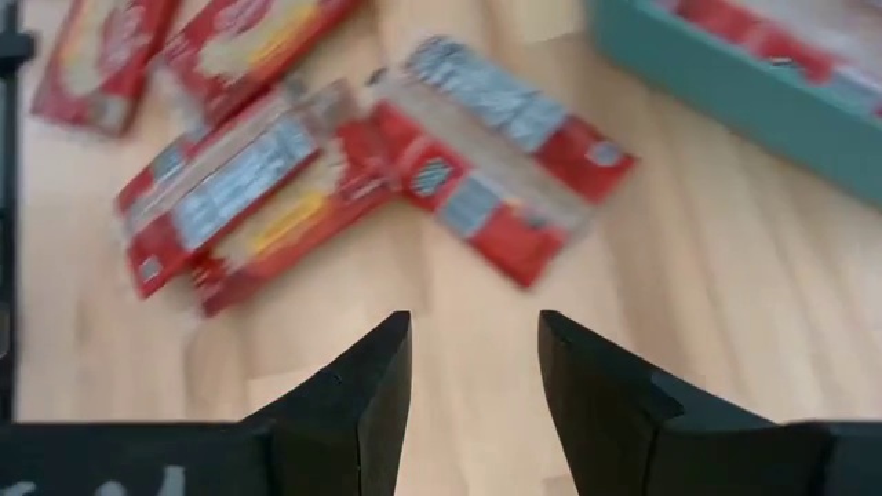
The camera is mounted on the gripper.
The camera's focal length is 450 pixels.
Under 20 cm from my fingertips to the red popcorn bag at (90, 90)? Answer: nope
How far is it from the fingertips to the teal basket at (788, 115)? Give it in centimetres. Answer: It's 21.1 cm.
